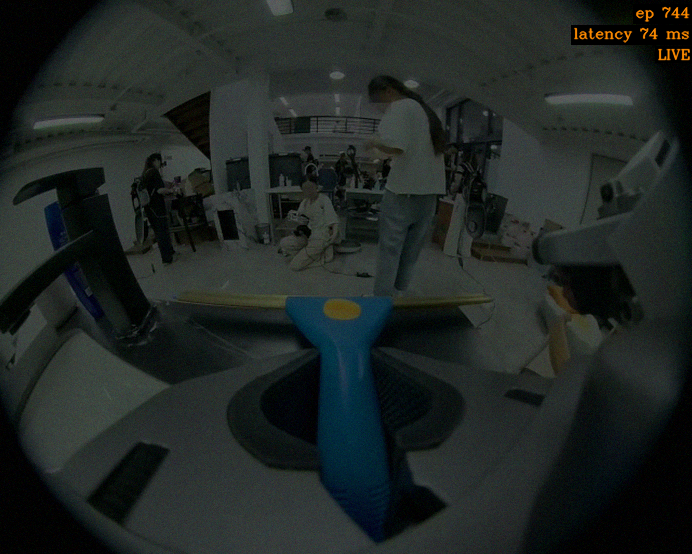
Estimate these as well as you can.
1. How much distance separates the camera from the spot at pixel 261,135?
about 164 cm
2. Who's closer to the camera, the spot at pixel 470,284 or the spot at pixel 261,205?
the spot at pixel 470,284
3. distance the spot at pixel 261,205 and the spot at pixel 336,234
about 131 cm
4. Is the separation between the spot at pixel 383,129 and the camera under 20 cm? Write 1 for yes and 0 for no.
0
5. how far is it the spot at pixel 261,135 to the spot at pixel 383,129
about 203 cm
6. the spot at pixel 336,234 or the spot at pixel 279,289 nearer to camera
the spot at pixel 279,289
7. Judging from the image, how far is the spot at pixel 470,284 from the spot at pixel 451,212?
about 115 cm
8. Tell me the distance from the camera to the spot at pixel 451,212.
about 207 cm
